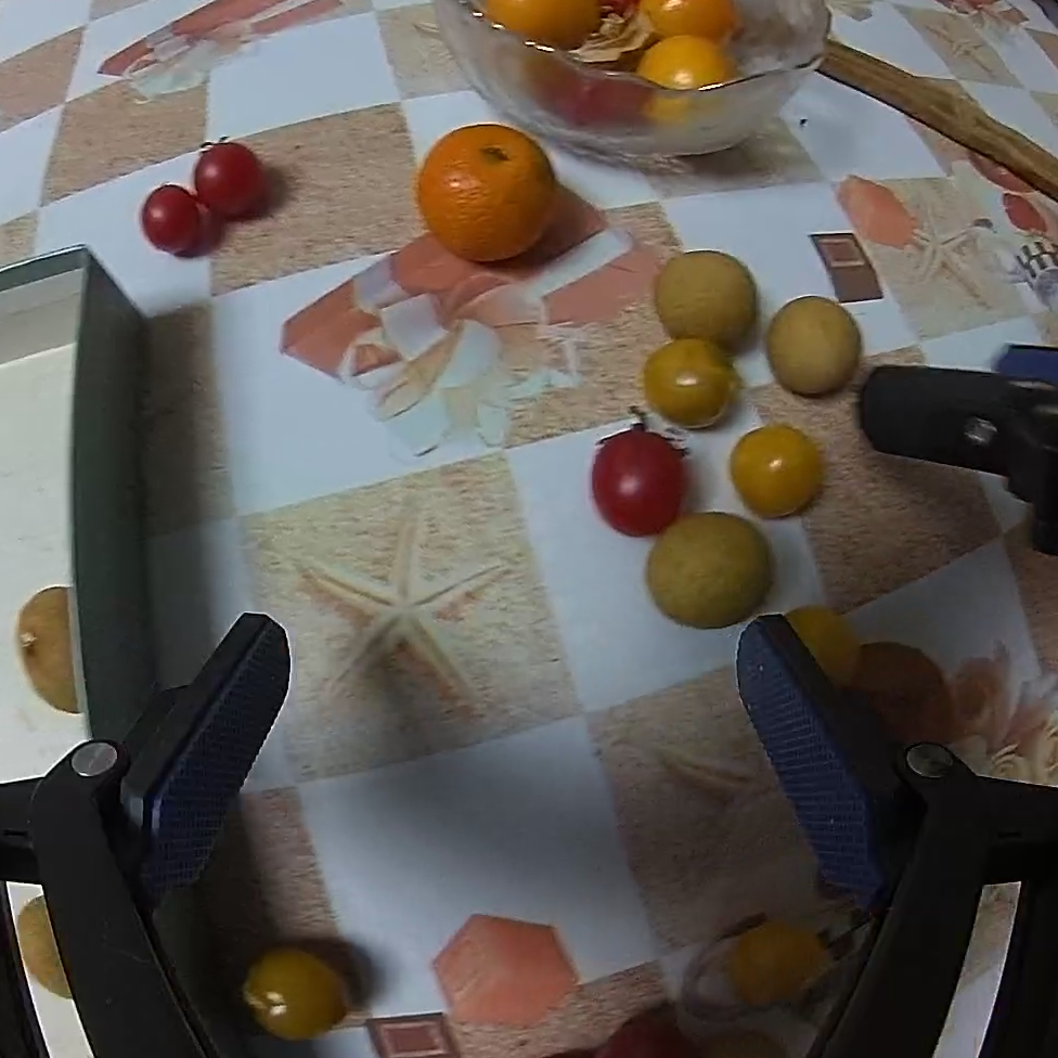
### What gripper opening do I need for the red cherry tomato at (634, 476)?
It measures about 0.02 m.

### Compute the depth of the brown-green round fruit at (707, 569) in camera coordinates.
Around 0.13 m.

